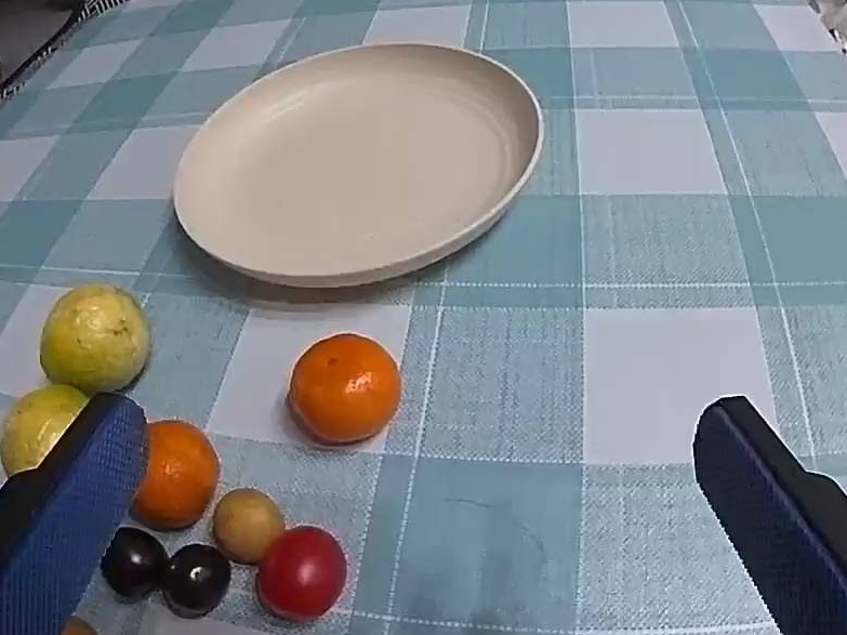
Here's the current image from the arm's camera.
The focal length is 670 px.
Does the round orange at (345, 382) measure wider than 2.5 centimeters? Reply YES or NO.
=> YES
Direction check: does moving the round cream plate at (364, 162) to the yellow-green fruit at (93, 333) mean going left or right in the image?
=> left
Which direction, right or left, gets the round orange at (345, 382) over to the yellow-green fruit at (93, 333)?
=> left
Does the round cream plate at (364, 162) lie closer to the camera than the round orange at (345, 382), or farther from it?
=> farther
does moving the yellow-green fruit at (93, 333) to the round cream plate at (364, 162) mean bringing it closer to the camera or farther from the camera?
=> farther
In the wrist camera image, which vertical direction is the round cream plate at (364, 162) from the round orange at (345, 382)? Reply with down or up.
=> up
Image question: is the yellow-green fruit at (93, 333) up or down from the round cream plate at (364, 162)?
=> down
